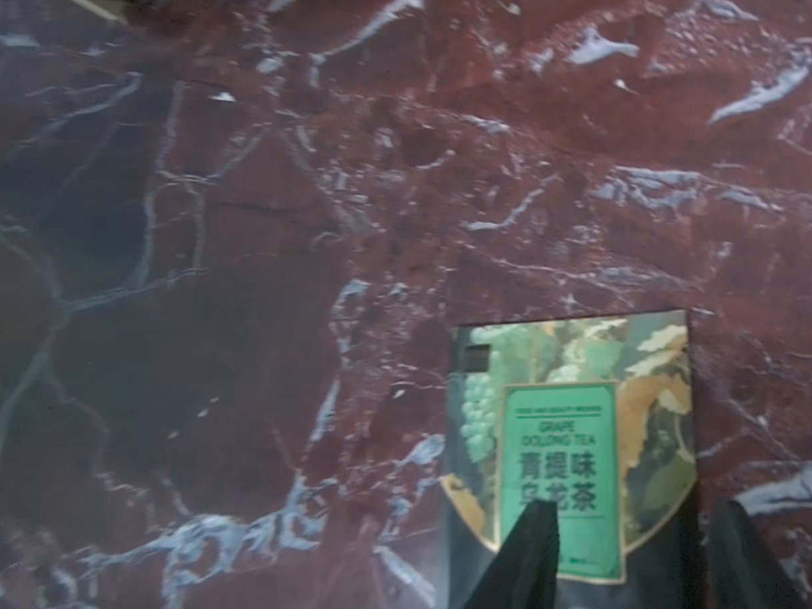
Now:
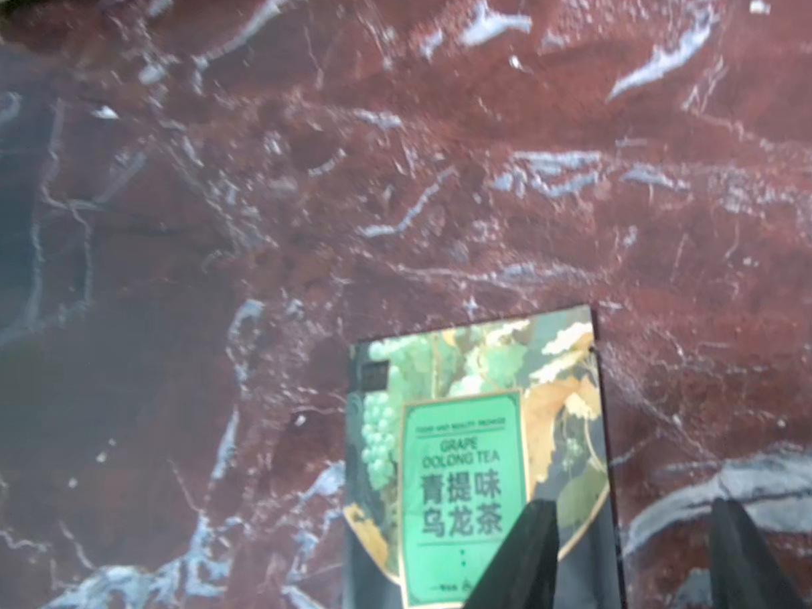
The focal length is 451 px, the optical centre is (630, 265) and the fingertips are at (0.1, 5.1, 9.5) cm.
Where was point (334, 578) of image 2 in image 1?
[426, 542]
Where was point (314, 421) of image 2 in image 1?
[412, 395]
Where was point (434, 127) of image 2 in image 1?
[540, 136]
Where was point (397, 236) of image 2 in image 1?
[500, 232]
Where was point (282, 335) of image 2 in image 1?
[385, 314]
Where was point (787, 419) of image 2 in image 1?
out of view
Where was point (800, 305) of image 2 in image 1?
out of view
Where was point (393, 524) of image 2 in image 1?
[491, 495]
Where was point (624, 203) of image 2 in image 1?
[720, 219]
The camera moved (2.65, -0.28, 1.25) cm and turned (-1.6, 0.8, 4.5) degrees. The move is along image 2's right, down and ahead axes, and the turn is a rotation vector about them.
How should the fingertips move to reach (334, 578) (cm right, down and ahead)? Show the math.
Match in image 1: (426, 542)
Lens distortion: small
Without the rotation = (426, 542) rotated by (1.6, -0.8, -4.5) degrees = (444, 542)
Disparity in x = 444 - 334 = 110 px
Pixels from centre = 444 - 630 = -186 px
Depth = (focal length * move right - pixels from centre * move ahead) / disparity = (451 * 2.65 - (-186) * 1.25) / 110 = (1195.15 - (-232.5)) / 110 = 1427.65 / 110 = 13.0 cm
Right of the camera ≈ -8.5 cm
Down from the camera ≈ 8.4 cm
Offset = (right, down, depth) - fingertips = (-8.5, 8.4, 13.0) - (0.1, 5.1, 9.5) = (-8.6, 3.3, 3.5) cm
Between the fingers? no
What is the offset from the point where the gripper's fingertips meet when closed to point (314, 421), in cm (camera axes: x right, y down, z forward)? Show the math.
Match in image 1: (412, 395)
Lens distortion: small
Without the rotation = (412, 395) rotated by (1.6, -0.8, -4.5) degrees = (416, 399)
Disparity in x = 416 - 314 = 102 px
Pixels from centre = 416 - 630 = -214 px
Depth = (focal length * move right - pixels from centre * move ahead) / disparity = (451 * 2.65 - (-214) * 1.25) / 102 = (1195.15 - (-267.5)) / 102 = 1462.65 / 102 = 14.3 cm
Right of the camera ≈ -10.0 cm
Down from the camera ≈ 4.6 cm
Offset = (right, down, depth) - fingertips = (-10.0, 4.6, 14.3) - (0.1, 5.1, 9.5) = (-10.1, -0.5, 4.8) cm
Between the fingers? no
